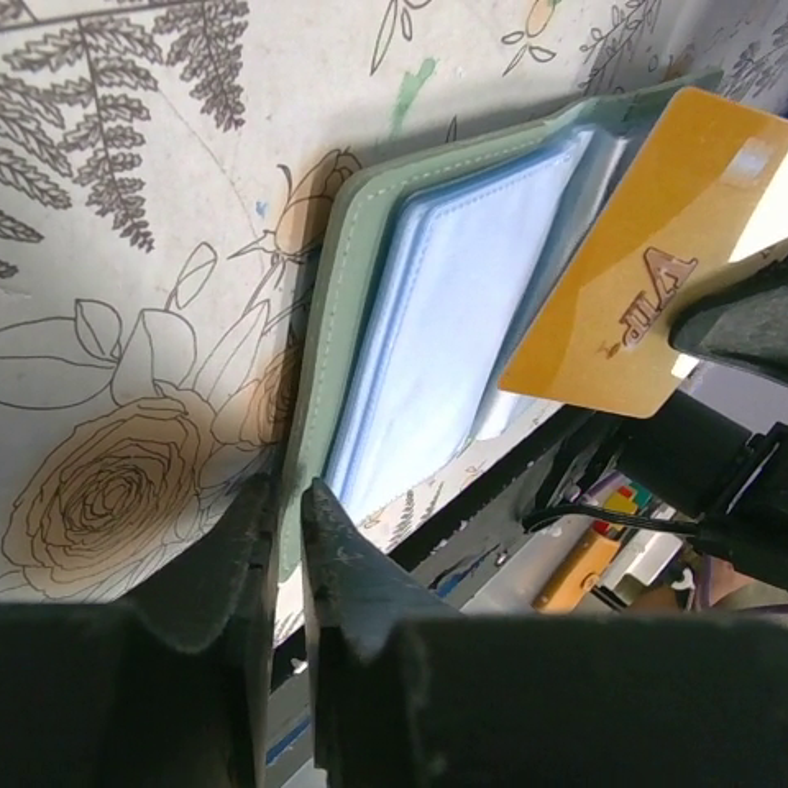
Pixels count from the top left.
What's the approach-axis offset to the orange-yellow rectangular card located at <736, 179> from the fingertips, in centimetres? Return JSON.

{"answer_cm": 6.1}

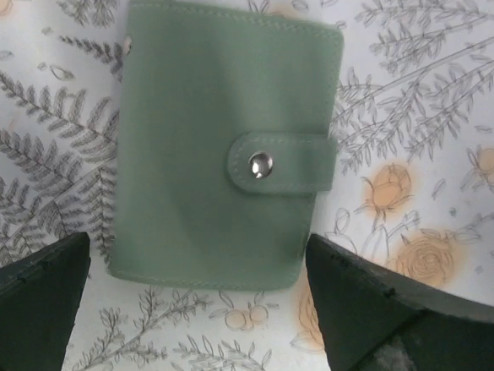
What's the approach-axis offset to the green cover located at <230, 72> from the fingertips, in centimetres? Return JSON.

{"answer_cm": 3.5}

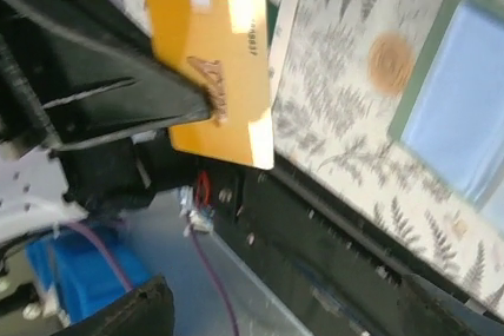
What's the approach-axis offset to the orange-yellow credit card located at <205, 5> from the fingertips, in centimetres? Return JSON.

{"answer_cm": 10.5}

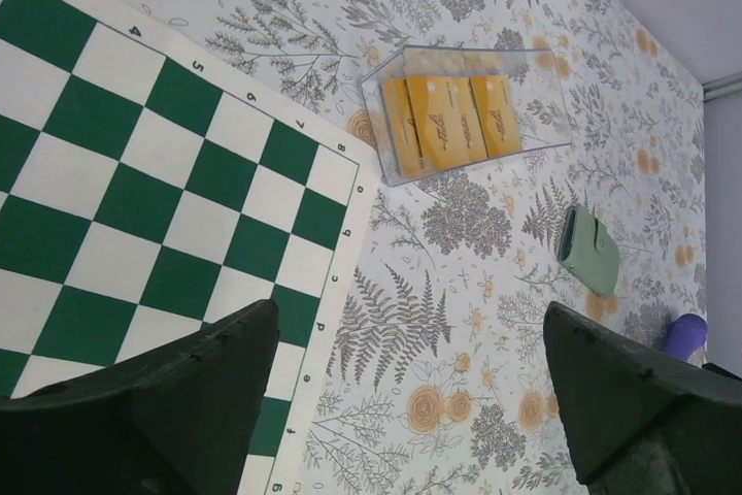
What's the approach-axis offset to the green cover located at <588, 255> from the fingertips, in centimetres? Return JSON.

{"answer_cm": 26.0}

